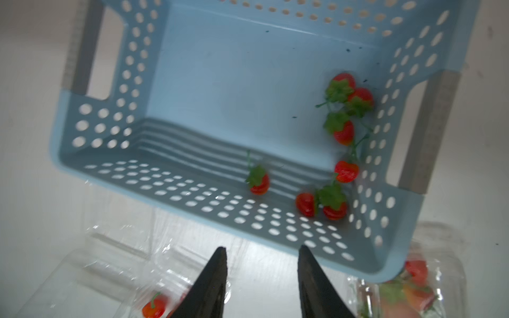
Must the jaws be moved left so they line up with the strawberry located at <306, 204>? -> no
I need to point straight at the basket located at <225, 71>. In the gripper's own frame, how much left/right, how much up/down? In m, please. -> left 0.039, then up 0.079
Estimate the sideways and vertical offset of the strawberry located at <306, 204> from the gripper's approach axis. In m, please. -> right 0.054, then down 0.040
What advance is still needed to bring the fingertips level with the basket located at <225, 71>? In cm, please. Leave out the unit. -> 17.9
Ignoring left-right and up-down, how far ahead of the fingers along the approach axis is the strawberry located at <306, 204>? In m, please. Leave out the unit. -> 0.089
